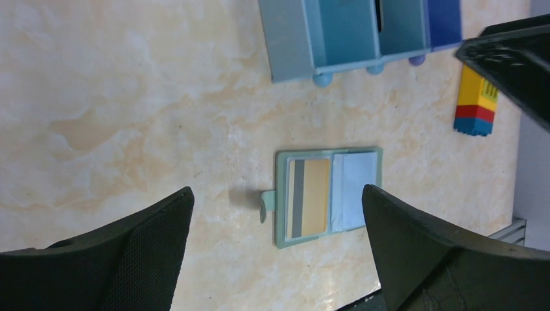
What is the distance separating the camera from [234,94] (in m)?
0.263

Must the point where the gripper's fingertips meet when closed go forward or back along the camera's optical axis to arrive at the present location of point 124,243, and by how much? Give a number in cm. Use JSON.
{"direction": "back", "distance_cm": 6.8}

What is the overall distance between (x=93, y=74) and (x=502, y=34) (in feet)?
0.912

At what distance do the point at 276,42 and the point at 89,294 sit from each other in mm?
237

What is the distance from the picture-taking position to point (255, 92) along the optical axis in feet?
0.899

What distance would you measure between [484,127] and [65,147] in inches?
21.85

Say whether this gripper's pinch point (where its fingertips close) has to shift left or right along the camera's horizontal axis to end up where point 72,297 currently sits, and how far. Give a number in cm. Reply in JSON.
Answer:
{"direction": "left", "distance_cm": 4.6}

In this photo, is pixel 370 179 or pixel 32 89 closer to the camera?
pixel 32 89

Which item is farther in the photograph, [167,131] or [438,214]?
[438,214]

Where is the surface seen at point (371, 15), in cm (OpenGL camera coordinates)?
(8.0, 12.3, -24.3)

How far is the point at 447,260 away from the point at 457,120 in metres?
0.466

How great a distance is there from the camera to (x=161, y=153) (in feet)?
0.772

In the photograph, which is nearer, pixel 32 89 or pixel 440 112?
pixel 32 89

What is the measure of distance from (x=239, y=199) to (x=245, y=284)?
0.091 metres

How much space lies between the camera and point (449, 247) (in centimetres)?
7.4

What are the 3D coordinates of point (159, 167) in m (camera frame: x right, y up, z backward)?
(-0.101, -0.010, -0.236)

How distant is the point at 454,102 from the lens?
458 millimetres

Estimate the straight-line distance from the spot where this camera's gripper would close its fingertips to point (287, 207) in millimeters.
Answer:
155

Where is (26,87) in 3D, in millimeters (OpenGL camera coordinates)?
(-171, 46, -187)

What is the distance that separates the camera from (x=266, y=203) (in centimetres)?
29.1

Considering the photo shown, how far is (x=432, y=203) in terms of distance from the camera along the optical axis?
1.492 ft

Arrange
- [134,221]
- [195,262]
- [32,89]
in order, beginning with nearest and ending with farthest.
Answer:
[134,221] < [32,89] < [195,262]

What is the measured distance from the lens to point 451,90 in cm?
45.2

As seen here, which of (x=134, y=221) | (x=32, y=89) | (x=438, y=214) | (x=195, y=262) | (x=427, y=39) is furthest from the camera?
(x=438, y=214)

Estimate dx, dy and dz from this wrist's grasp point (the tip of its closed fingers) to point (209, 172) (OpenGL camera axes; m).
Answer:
(-0.065, 0.004, -0.109)

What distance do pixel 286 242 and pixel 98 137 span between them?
0.205 m

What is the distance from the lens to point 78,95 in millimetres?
202
